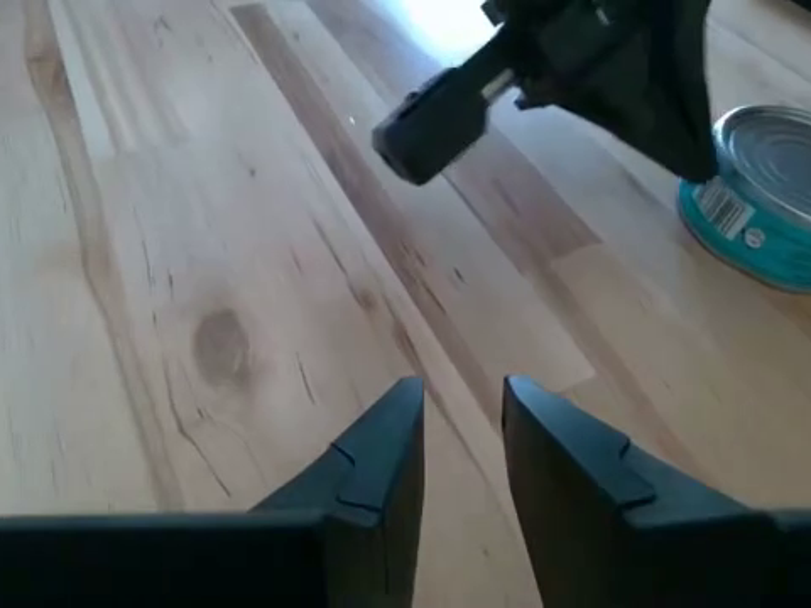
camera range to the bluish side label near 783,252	21.0 cm
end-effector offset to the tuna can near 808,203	13.6 cm right / 2.0 cm up / 11.0 cm forward
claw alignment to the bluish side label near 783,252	13.0 cm right / 0.1 cm up
